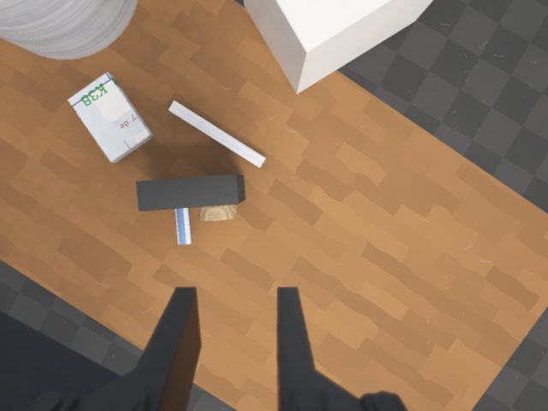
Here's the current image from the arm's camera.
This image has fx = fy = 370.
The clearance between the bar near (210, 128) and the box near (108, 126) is 23 mm.
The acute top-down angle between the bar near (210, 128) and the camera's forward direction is 62°.
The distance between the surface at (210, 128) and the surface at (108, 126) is 81 mm.
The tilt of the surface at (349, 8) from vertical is 90°.
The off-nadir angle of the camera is 4°.
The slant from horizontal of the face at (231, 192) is 0°.
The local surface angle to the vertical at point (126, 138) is 90°.
